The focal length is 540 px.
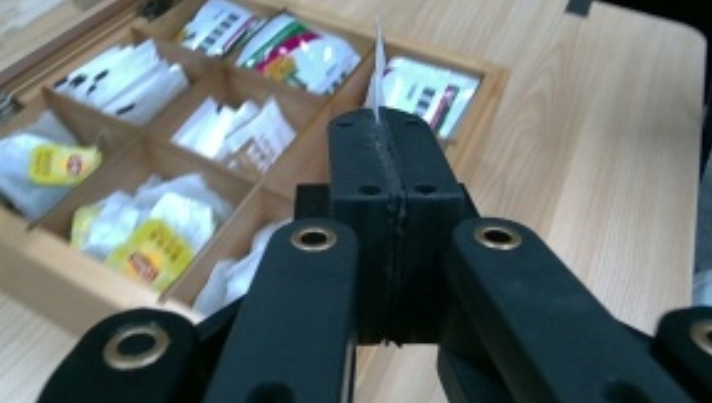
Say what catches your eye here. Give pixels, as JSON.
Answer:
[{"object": "thin white tea sachet", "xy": [379, 70]}]

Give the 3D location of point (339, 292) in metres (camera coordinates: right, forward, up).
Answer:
(-0.002, 0.069, -0.011)

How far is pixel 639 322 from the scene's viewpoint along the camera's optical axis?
299 mm

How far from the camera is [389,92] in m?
0.318

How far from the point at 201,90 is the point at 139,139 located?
0.167 feet

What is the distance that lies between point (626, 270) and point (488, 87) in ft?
0.442

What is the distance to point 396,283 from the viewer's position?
0.093 metres

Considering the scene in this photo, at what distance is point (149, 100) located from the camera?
0.918ft

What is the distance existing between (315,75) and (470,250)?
0.262 m

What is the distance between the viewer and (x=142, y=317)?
6.4 cm

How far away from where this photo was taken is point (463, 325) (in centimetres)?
8.2

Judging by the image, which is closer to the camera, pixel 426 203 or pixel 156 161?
pixel 426 203

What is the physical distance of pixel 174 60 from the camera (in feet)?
1.036

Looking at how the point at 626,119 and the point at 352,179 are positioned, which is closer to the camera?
the point at 352,179

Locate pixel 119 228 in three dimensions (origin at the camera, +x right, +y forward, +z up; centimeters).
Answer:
(-10.3, 23.1, -1.2)

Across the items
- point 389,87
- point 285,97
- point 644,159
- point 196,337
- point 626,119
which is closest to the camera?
point 196,337

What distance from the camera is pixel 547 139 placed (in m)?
0.391

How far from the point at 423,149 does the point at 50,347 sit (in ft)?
0.782
